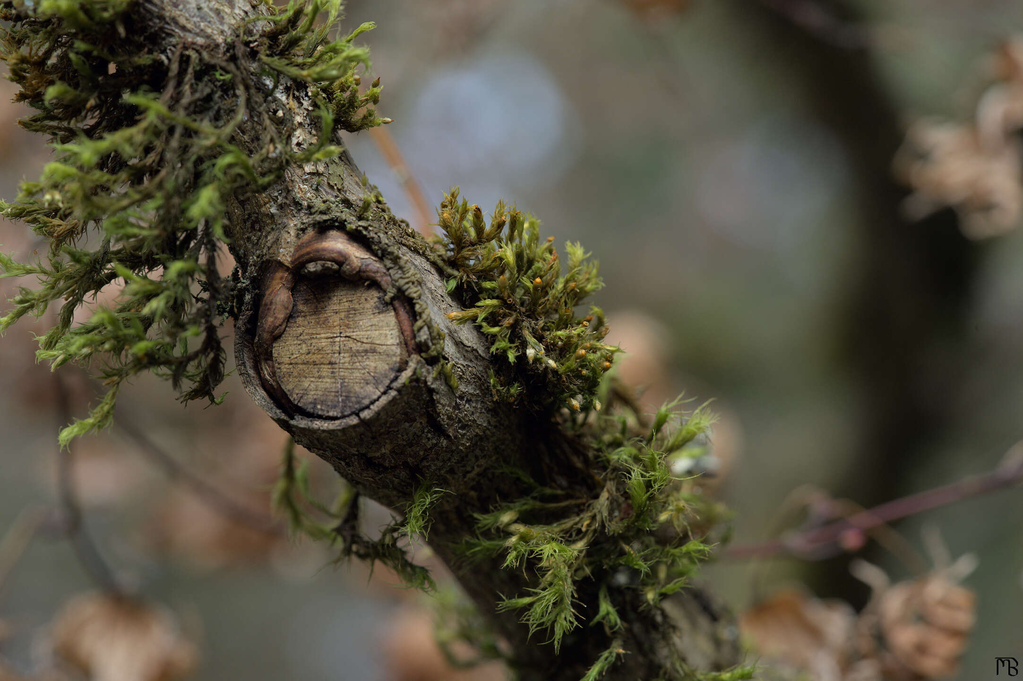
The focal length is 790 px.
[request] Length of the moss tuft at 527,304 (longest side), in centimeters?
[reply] 4.3 centimeters, roughly.
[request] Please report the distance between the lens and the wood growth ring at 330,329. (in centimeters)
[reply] Roughly 11.8 centimeters.
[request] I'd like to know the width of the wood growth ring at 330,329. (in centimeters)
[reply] About 2.8 centimeters.
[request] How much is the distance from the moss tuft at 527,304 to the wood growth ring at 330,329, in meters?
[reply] About 0.033 meters apart.
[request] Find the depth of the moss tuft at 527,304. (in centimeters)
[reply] Close to 13.2 centimeters.
